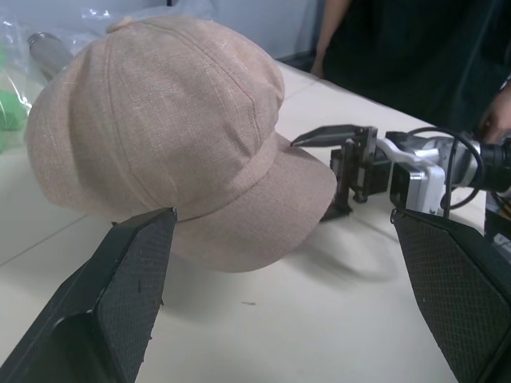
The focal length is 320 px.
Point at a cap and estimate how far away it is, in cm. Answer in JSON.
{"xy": [160, 120], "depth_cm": 15.7}
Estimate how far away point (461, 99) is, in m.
0.743
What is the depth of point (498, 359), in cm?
6.1
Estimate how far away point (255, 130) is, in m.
0.182
